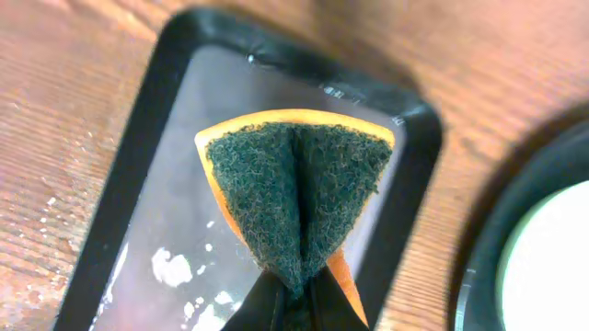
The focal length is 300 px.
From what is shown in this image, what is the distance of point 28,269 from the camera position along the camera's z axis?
0.655 ft

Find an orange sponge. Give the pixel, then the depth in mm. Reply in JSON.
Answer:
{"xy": [294, 198], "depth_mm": 85}

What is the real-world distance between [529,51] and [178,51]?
0.274m

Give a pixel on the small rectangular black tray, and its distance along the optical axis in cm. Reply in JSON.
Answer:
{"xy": [138, 156], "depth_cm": 18.6}

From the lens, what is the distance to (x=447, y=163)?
239 millimetres

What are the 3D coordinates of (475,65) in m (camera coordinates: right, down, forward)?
(0.143, -0.081, 0.238)

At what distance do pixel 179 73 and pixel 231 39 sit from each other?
1.65 inches

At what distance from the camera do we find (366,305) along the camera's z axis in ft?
0.681

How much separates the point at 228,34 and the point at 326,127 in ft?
0.448

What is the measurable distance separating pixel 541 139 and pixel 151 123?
0.304m

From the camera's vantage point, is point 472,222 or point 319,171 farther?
point 472,222

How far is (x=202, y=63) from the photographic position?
0.676ft

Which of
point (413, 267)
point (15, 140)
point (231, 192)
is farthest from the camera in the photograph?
point (413, 267)

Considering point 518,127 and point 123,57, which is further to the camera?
point 518,127

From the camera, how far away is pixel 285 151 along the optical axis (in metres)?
0.090

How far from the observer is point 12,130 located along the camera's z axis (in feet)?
0.637

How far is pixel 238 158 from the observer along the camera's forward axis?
0.089m

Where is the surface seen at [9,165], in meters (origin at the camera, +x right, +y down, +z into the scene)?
(-0.189, 0.000, 0.195)

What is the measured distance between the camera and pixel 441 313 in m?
0.245
